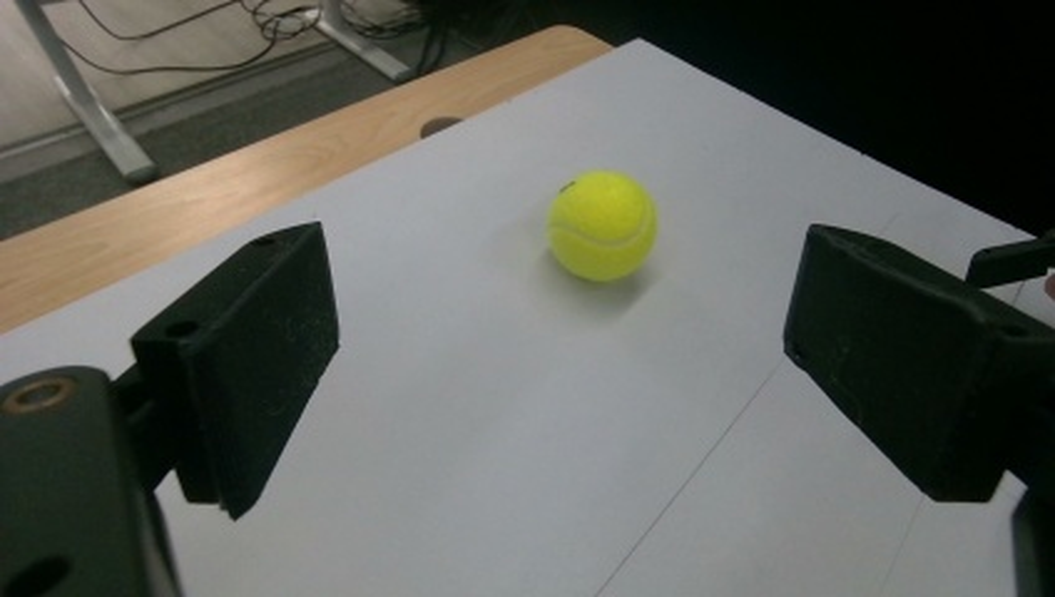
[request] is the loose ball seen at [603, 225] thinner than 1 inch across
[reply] Nope.
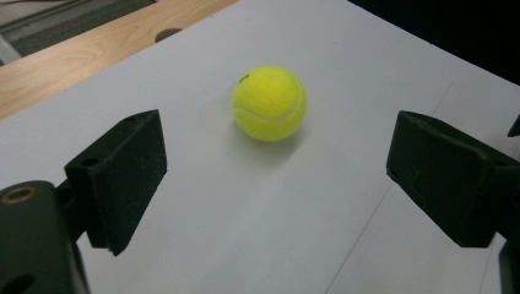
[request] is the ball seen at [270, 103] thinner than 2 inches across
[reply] Nope.
